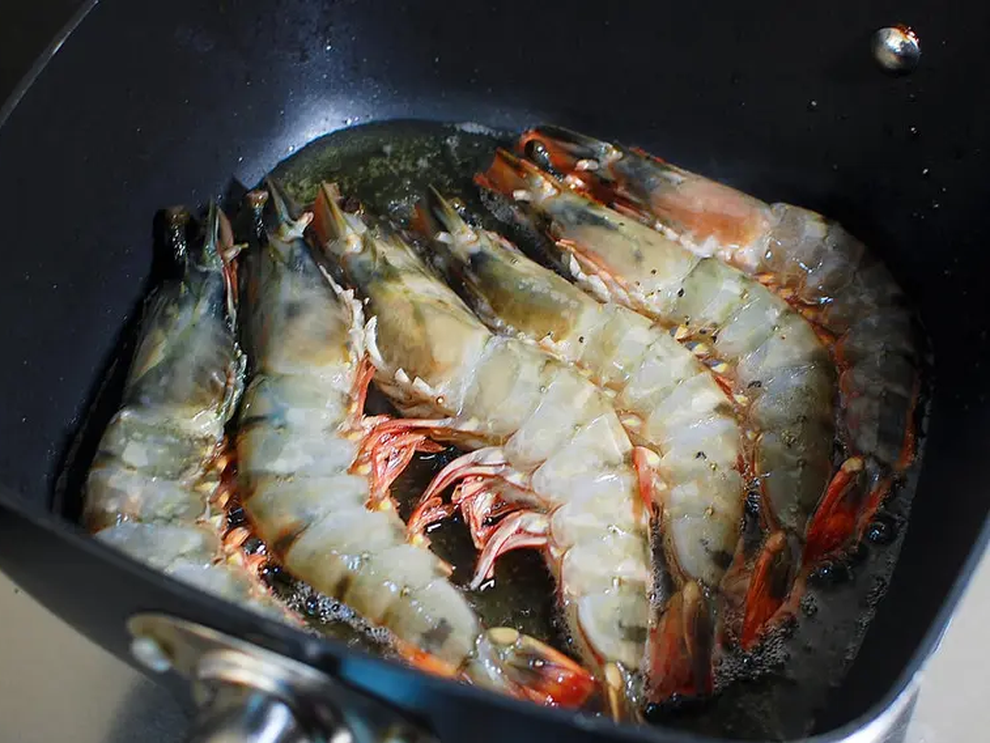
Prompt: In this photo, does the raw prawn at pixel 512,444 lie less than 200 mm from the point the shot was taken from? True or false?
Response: False.

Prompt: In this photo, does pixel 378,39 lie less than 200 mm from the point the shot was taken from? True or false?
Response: False.

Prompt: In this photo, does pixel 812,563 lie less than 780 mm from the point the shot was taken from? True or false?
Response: True.

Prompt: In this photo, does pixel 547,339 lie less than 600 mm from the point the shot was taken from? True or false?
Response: True.

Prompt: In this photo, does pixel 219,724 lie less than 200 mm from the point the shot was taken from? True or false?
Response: False.

